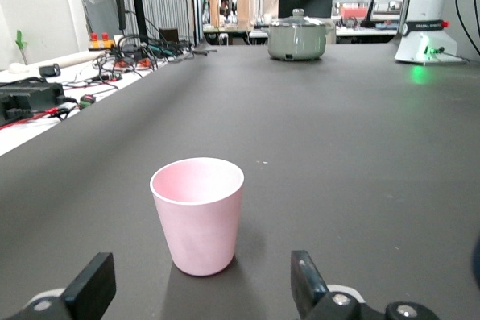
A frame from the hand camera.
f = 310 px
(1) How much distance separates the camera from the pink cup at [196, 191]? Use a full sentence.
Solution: The distance from the camera to the pink cup at [196, 191] is 29.6 cm.
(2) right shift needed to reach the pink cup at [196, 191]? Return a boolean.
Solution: false
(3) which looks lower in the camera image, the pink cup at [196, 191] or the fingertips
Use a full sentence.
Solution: In the camera image, the fingertips appear lower than the pink cup at [196, 191].
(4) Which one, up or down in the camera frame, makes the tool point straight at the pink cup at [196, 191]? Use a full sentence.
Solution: Pointing the TCP at the pink cup at [196, 191] means moving it in the image up.
